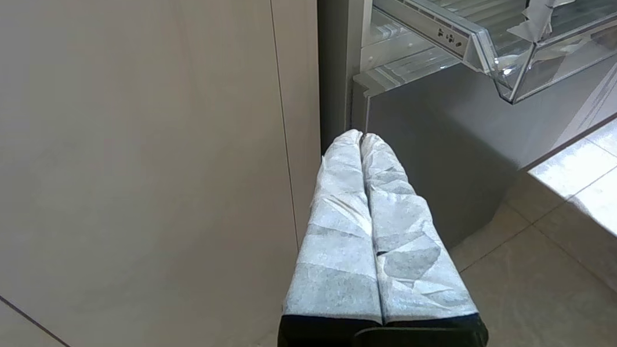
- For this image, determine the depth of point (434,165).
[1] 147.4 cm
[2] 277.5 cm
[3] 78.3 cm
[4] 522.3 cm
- 3
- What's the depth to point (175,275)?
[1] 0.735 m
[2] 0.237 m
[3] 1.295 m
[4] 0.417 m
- 1
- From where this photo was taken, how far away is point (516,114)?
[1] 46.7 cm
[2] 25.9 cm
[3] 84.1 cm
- 3
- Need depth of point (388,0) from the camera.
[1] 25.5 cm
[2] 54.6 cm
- 2
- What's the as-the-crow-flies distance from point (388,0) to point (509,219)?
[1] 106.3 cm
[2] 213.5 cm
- 1
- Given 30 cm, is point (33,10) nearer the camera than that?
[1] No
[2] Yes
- 1
